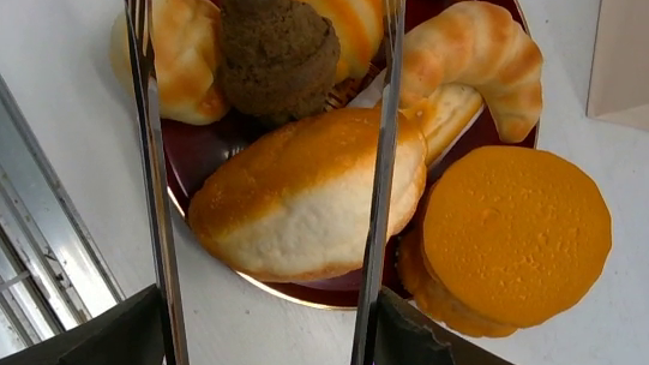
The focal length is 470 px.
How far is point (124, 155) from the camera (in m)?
0.315
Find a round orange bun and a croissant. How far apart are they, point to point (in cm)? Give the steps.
Round orange bun: at (510, 247), depth ≈ 28.3 cm
Croissant: at (473, 45), depth ≈ 28.1 cm
Gap across the image ≈ 12.4 cm
Depth gap = 28.3 - 28.1 = 0.2 cm
Total distance = √(gap across the image² + depth gap²) = √(12.4² + 0.2²) = 12.4 cm
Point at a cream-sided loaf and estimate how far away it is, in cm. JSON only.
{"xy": [283, 211], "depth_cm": 25.2}
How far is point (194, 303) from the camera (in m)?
0.334
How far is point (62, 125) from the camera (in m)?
0.304
